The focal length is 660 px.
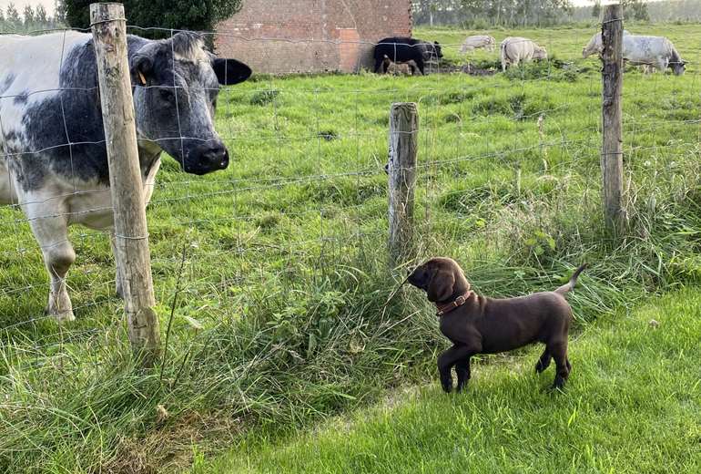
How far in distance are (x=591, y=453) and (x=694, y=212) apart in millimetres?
3433

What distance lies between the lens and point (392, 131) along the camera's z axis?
423 centimetres

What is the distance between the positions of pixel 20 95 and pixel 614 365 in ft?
13.6

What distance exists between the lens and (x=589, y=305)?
14.5ft

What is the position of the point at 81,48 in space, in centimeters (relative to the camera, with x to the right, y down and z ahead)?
(-186, -130, 458)

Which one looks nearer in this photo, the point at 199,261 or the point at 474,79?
the point at 199,261

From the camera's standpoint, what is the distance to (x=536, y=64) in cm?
1775

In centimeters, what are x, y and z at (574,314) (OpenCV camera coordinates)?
(145, 51, 432)

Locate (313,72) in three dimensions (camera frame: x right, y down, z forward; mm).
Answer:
(-1356, -6043, 24406)

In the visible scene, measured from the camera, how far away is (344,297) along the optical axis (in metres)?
3.94

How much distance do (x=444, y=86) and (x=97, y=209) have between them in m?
11.7

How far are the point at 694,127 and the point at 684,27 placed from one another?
30.6 meters

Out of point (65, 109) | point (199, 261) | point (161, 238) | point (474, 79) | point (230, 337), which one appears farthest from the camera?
point (474, 79)

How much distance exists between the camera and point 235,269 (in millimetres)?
4781

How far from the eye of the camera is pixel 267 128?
404 inches

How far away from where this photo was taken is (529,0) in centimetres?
7050

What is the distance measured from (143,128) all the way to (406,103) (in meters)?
1.76

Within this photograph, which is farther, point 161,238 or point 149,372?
point 161,238

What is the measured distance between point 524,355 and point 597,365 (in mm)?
459

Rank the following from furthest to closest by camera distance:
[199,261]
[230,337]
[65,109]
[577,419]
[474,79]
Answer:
[474,79]
[199,261]
[65,109]
[230,337]
[577,419]

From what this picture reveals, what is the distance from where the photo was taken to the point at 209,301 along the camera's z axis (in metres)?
3.87

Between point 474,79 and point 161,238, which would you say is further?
point 474,79

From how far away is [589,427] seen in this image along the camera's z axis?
301 centimetres
